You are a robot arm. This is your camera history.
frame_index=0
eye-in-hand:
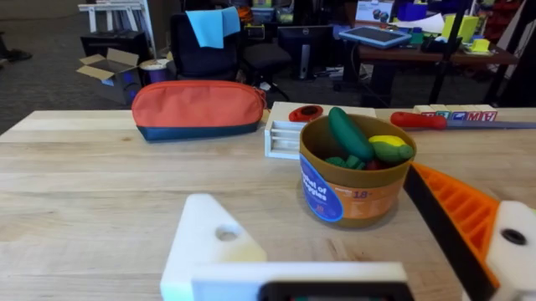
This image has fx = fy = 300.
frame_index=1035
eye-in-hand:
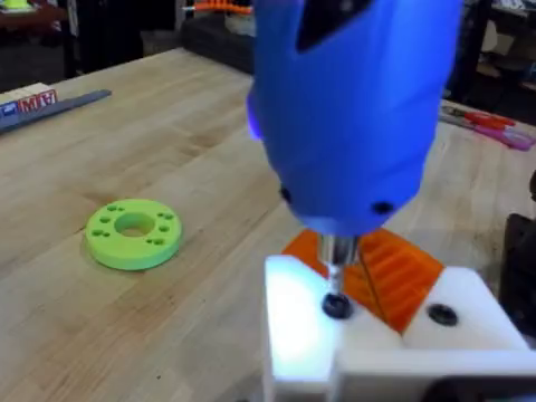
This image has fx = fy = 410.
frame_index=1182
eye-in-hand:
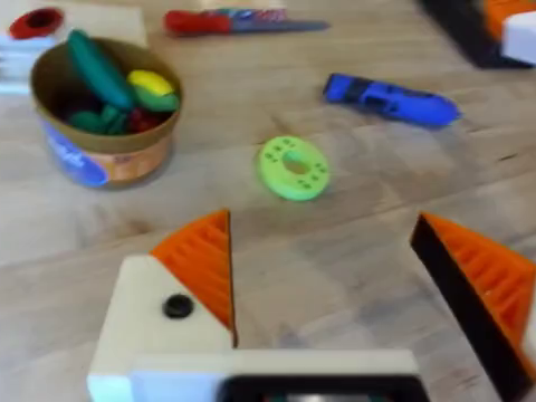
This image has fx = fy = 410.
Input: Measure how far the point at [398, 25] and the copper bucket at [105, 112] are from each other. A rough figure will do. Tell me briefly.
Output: My estimate is 67 cm.
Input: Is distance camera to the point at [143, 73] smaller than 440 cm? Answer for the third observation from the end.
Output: Yes.
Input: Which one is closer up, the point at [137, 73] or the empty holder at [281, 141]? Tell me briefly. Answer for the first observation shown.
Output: I'd say the empty holder at [281, 141].
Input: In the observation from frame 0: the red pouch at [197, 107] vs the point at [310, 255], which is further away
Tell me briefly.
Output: The red pouch at [197, 107] is the more distant one.
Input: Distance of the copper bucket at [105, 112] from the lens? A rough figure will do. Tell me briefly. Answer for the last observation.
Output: About 38 cm.
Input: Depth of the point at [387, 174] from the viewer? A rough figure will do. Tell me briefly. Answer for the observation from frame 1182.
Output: 57 cm, roughly.
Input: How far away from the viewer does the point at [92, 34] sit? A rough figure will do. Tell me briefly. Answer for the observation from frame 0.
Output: Depth: 295 cm.
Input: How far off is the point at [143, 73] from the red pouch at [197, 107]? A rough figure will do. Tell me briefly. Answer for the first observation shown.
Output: Just about 259 cm.
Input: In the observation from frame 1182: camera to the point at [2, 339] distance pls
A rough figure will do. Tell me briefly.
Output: The point at [2, 339] sits about 32 cm away.
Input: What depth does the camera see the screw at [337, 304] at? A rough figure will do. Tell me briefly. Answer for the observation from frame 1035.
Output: Somewhere near 9 cm.
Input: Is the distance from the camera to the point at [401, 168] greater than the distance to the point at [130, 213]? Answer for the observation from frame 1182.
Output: Yes.
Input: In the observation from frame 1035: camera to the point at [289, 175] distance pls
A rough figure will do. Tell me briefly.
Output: Approximately 13 cm.
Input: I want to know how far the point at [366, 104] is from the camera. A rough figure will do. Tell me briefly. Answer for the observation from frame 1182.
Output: Maybe 62 cm.
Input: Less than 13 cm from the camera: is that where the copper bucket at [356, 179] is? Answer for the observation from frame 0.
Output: No.
